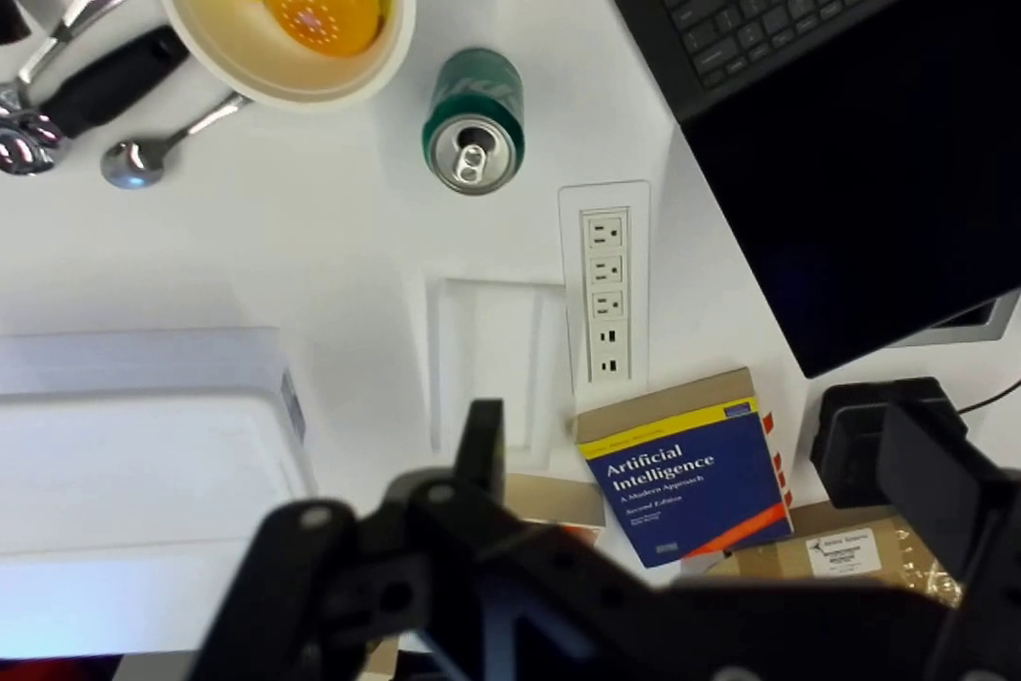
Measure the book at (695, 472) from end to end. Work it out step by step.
Physical size: about 18.3 cm
Endpoints: (604, 498), (769, 451)
Size in pixels = sqrt((769 - 604)^2 + (498 - 451)^2) = 172 px
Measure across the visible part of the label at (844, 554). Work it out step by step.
Physical size: about 7.5 cm
Endpoints: (810, 561), (876, 548)
Size in pixels = sqrt((876 - 810)^2 + (561 - 548)^2) = 67 px
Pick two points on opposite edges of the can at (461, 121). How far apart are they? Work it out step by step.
Physical size: about 5.9 cm
Endpoints: (426, 121), (522, 121)
Size in pixels = 522 - 426 = 96 px
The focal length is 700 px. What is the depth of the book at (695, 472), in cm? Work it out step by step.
Distance from the camera = focal length * physical size / size in pixels = 700 * 18.3 / 172 = 74.5 cm
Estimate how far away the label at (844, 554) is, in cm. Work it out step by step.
Distance from the camera = focal length * physical size / size in pixels = 700 * 7.5 / 67 = 78.4 cm
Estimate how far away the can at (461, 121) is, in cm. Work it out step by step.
Distance from the camera = focal length * physical size / size in pixels = 700 * 5.9 / 96 = 43.0 cm
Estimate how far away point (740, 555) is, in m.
0.841
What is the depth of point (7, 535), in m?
0.645
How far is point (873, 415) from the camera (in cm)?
71.4
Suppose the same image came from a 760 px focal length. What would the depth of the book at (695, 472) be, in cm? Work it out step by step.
Distance from the camera = focal length * physical size / size in pixels = 760 * 18.3 / 172 = 80.9 cm
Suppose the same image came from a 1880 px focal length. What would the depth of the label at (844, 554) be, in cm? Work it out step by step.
Distance from the camera = focal length * physical size / size in pixels = 1880 * 7.5 / 67 = 210.4 cm
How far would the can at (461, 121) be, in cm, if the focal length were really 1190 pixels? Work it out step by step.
Distance from the camera = focal length * physical size / size in pixels = 1190 * 5.9 / 96 = 73.1 cm
